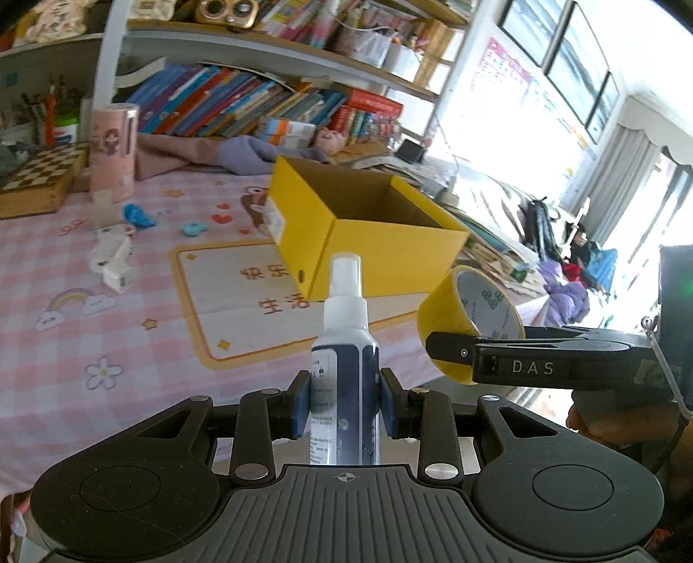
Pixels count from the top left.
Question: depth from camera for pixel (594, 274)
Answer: About 226.1 centimetres.

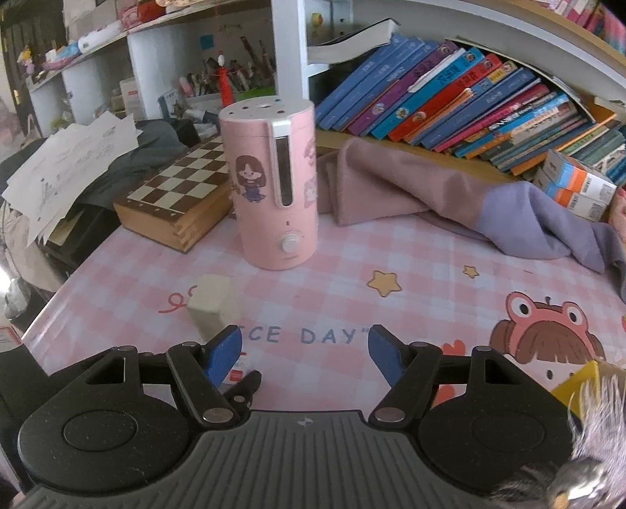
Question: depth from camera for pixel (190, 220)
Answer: About 32.2 centimetres.

